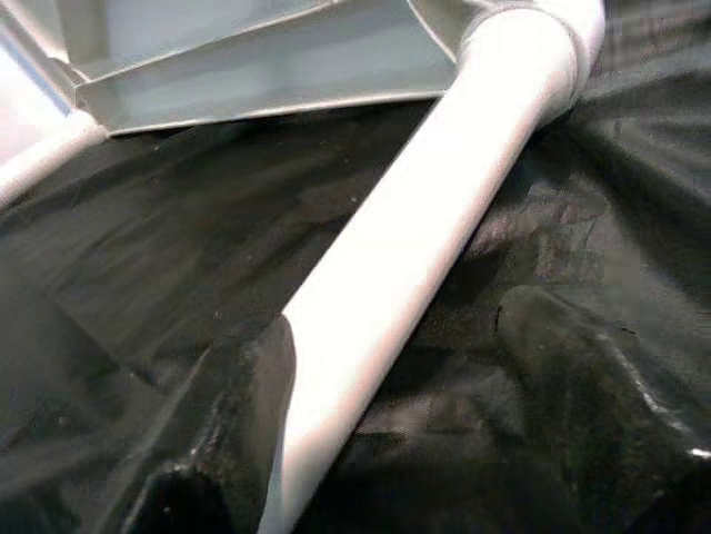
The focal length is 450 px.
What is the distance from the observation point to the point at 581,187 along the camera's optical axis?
0.508 ft

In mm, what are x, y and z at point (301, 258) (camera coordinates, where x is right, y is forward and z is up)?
(-24, 185, 3)

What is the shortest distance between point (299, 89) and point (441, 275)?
0.169 m

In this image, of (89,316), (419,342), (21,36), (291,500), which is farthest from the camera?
(21,36)

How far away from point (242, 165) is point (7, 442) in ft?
0.572

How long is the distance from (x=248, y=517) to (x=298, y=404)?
0.029 metres

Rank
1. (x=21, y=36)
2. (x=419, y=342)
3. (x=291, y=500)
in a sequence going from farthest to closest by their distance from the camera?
(x=21, y=36) → (x=419, y=342) → (x=291, y=500)

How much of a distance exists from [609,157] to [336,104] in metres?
0.142

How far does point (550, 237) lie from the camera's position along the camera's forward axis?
144mm

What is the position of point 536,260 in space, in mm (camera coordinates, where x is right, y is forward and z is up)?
(54, 140, 2)

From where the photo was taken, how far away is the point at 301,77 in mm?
240

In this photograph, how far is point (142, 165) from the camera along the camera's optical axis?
33.3 centimetres

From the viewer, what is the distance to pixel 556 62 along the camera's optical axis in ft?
0.475

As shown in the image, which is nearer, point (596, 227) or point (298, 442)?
point (298, 442)

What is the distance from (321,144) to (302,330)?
6.45 inches

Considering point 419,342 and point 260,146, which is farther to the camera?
point 260,146

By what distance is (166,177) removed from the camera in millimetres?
307

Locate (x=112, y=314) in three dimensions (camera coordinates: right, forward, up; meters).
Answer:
(-0.118, 0.213, -0.023)

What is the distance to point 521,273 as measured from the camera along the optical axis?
0.139 metres

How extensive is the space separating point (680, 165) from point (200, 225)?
0.696ft

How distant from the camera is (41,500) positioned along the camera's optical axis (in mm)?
149

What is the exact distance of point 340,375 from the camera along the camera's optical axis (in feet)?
0.333

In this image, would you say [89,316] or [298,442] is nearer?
[298,442]
